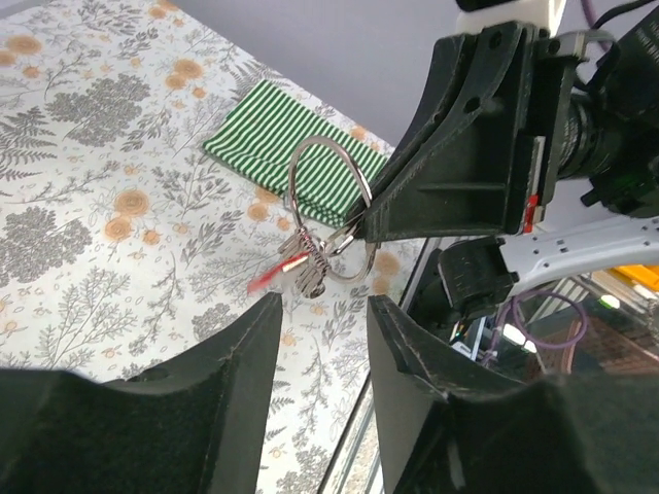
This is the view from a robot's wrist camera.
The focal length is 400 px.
sensor-to-surface at x=150, y=46 distance: 64 centimetres
farther target (the surface at x=498, y=200, the surface at x=237, y=111): the surface at x=237, y=111
the surface at x=578, y=207 z-depth: 72 centimetres
the surface at x=31, y=57 ↔ the surface at x=237, y=111 distance: 29 centimetres
depth at the surface at x=118, y=164: 52 centimetres
the surface at x=489, y=336 z-depth: 59 centimetres
distance between the surface at x=118, y=164 and the surface at x=498, y=200: 49 centimetres
